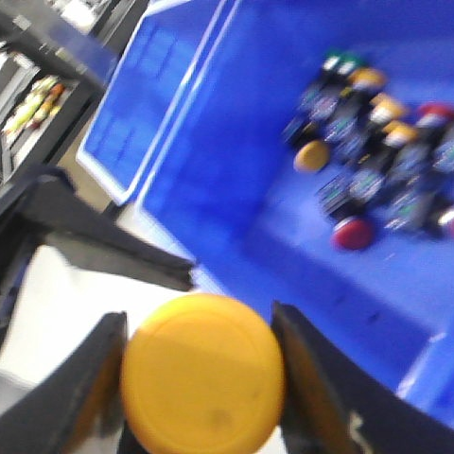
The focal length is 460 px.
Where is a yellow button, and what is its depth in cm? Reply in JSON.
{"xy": [203, 377], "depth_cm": 9.9}
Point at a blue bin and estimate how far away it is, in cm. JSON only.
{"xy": [407, 305], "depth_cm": 40.2}
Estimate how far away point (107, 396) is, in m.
0.091
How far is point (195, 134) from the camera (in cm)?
56.5
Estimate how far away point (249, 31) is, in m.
0.555
